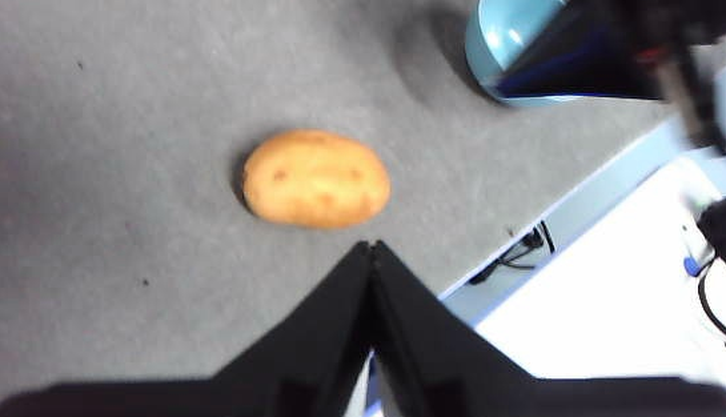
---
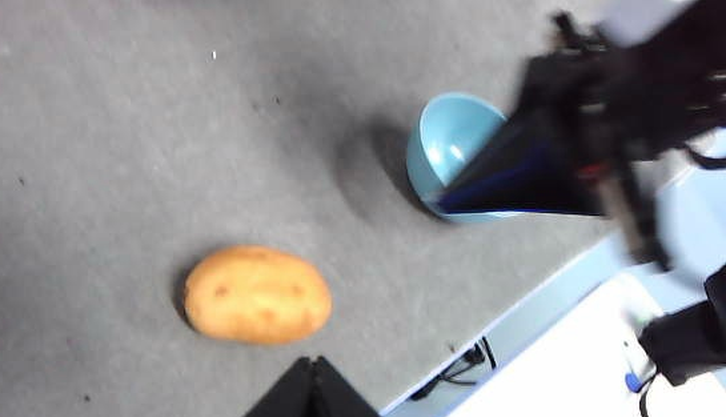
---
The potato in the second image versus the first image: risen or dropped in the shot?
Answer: dropped
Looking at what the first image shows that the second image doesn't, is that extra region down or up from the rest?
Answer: down
